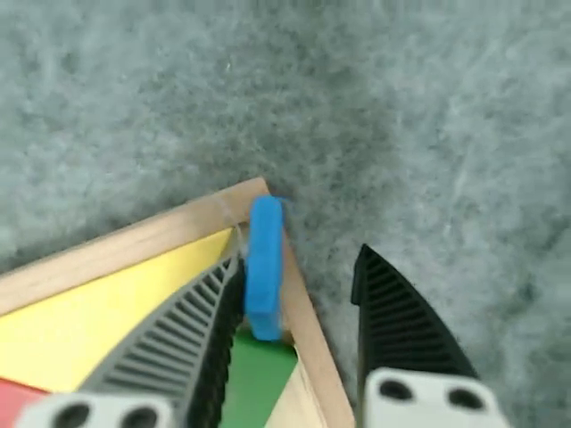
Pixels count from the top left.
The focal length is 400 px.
What depth does the camera see the wooden tray at pixel <135, 243> at (cm)? Roughly is fine. Return JSON.
Answer: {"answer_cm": 12}
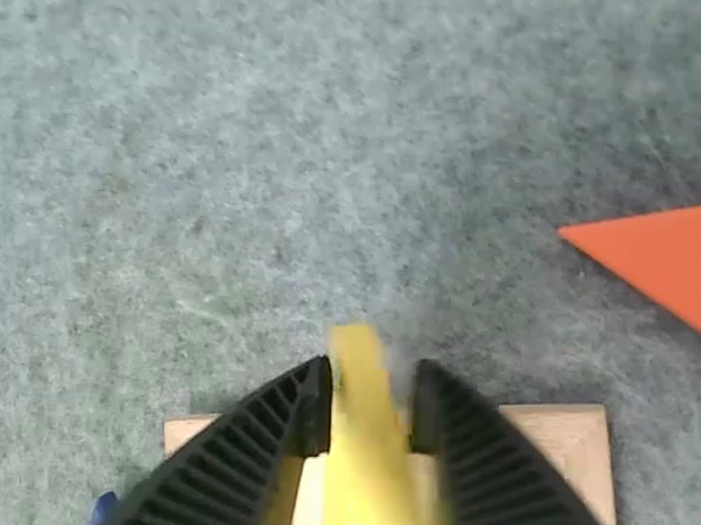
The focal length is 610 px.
What depth does the camera see point <347, 303> at (cm)? Roughly is fine. Return JSON.
Answer: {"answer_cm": 18}
